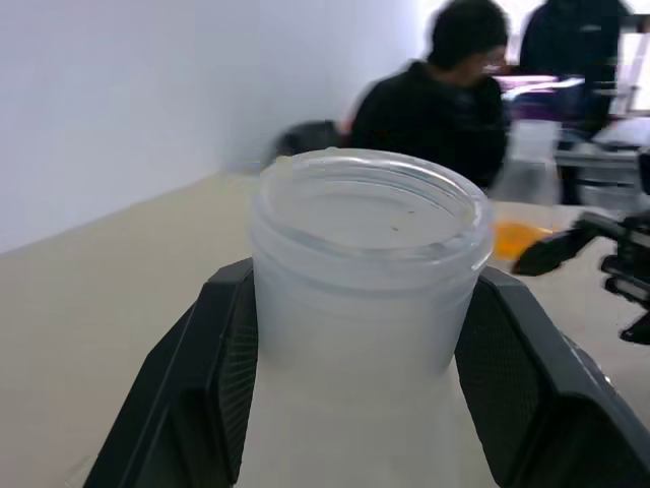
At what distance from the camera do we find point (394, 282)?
0.216 feet

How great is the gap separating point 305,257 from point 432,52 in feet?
3.482

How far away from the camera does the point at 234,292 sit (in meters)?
0.075

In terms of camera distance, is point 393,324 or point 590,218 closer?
point 393,324

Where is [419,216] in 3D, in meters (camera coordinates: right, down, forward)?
(0.021, -0.006, 0.088)

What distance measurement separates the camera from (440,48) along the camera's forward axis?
0.956 meters

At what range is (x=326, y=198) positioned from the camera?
0.300 feet

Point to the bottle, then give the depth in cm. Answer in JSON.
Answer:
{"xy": [372, 296], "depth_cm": 6.7}

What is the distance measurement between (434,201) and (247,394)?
57mm

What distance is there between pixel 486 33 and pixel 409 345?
3.461 feet

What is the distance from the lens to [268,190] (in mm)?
84

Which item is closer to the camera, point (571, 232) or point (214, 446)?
point (214, 446)

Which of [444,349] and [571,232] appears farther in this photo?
[571,232]

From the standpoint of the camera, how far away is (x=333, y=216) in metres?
0.086

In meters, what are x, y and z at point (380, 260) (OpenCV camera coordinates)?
(0.009, 0.003, 0.064)

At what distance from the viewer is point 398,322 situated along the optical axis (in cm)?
7.2

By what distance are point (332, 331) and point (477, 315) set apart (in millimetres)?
29

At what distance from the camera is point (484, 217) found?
0.078 metres
